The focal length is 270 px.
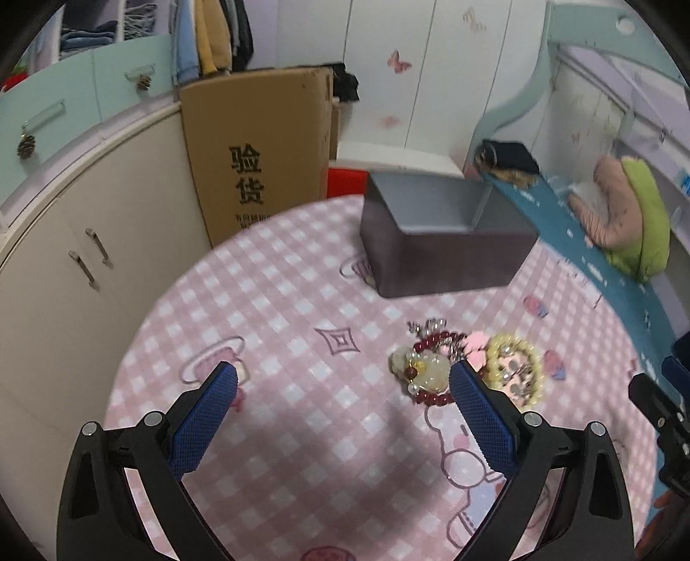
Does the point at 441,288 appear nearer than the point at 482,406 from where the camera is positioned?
No

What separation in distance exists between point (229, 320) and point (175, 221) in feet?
2.533

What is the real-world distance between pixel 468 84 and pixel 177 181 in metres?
1.442

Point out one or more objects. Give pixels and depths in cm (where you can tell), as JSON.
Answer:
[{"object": "open grey metal box", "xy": [440, 233], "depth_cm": 16.8}, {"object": "cream bead bracelet", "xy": [515, 371]}, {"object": "round pink checked table", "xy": [302, 302], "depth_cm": 20.7}, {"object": "cardboard box", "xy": [259, 147], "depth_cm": 69.2}, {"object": "pale stone", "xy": [431, 369], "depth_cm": 16.8}]

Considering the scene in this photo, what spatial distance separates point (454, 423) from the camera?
0.498 feet

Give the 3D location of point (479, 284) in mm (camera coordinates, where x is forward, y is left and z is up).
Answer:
(224, -122, 4)

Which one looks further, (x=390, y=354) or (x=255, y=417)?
(x=390, y=354)

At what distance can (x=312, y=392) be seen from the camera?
0.162m

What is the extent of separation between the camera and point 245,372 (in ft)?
0.542

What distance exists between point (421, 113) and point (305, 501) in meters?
1.569

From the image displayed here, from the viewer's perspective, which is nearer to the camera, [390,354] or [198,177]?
[390,354]

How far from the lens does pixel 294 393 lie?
0.160 meters

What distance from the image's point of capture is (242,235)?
0.254 metres

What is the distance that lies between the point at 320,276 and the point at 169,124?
2.588 feet

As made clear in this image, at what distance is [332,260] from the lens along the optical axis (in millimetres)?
240

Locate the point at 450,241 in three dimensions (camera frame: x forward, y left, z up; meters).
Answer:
(0.175, -0.072, 0.033)

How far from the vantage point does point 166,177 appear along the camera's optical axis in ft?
2.073

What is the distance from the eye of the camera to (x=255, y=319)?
19.3cm
